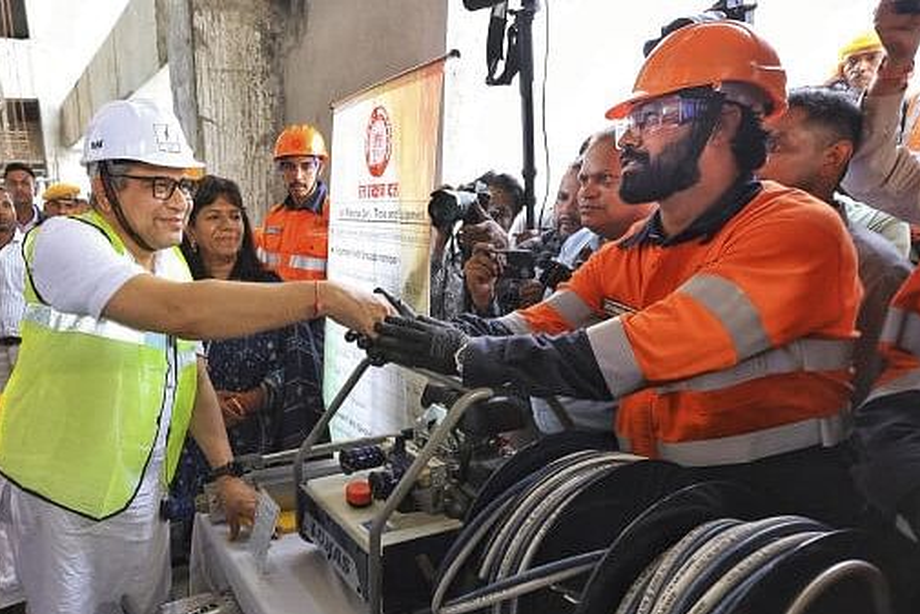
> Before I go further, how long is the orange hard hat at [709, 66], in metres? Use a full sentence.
Along its longest axis, the orange hard hat at [709, 66] measures 0.30 metres.
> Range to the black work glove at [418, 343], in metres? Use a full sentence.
The black work glove at [418, 343] appears at a camera distance of 1.37 metres.
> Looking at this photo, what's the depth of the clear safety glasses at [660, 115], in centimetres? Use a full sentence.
In camera coordinates, the clear safety glasses at [660, 115] has a depth of 143 centimetres.
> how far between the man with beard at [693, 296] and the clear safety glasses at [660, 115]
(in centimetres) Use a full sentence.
A string stretched from the man with beard at [693, 296] to the clear safety glasses at [660, 115] would measure 35 centimetres.
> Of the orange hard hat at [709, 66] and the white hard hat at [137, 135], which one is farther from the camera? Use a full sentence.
Between the orange hard hat at [709, 66] and the white hard hat at [137, 135], the one that lies farther from the camera is the white hard hat.
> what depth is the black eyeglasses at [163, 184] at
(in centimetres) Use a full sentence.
The distance from the camera to the black eyeglasses at [163, 184] is 173 centimetres.
